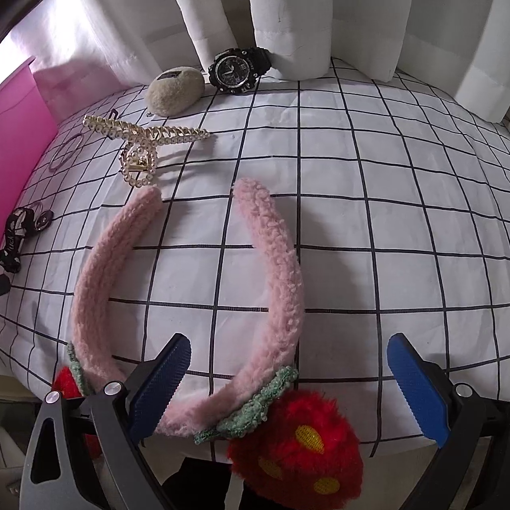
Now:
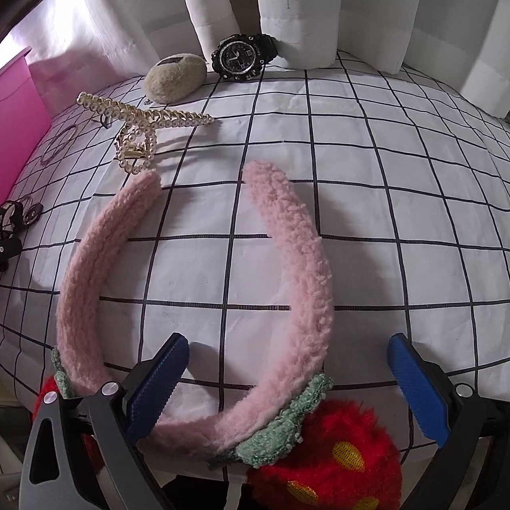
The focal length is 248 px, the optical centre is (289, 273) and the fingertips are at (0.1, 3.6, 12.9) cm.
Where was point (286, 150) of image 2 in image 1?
[274, 165]
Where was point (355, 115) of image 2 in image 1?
[343, 127]
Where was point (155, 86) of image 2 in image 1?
[156, 100]
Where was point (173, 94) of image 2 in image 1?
[173, 108]
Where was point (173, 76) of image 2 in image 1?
[173, 91]
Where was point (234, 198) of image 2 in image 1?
[225, 211]
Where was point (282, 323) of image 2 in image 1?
[262, 322]
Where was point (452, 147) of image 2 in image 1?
[438, 156]
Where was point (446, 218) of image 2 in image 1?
[425, 227]
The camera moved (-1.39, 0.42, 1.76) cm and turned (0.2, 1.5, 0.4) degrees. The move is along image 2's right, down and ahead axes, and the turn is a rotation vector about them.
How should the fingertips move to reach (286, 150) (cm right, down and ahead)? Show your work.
In image 1: (274, 165)
Lens distortion: large, but it has little effect on this depth
Corrected for the turn = (274, 165) rotated by (-0.2, -1.5, -0.4) degrees = (267, 166)
Disparity in x = 267 - 286 = -19 px
Pixels from centre = 267 - 289 = -22 px
Depth = (focal length * move right - pixels from centre * move ahead) / disparity = (248 * (-1.39) - (-22) * 1.76) / (-19) = (-344.72 - (-38.72)) / (-19) = -306 / (-19) = 16.1 cm
Right of the camera: about -0.2 cm
Down from the camera: about -8.8 cm
Offset = (right, down, depth) - fingertips = (-0.2, -8.8, 16.1) - (0.1, 3.6, 12.9) = (-0.3, -12.4, 3.2) cm
Between the fingers? no
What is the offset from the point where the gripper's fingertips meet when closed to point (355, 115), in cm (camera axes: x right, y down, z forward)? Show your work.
In image 1: (343, 127)
Lens distortion: too large to triangulate
Depth by eye: about 17.3 cm
Right of the camera: about 5.6 cm
Down from the camera: about -13.3 cm
Offset = (right, down, depth) - fingertips = (5.6, -13.3, 17.3) - (0.1, 3.6, 12.9) = (5.5, -16.9, 4.4) cm
Between the fingers? no
